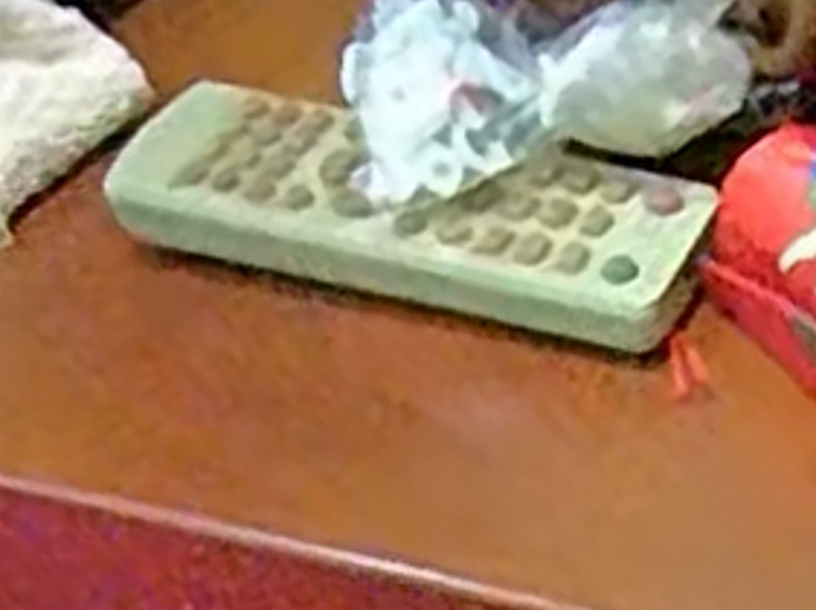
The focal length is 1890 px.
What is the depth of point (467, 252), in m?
0.362
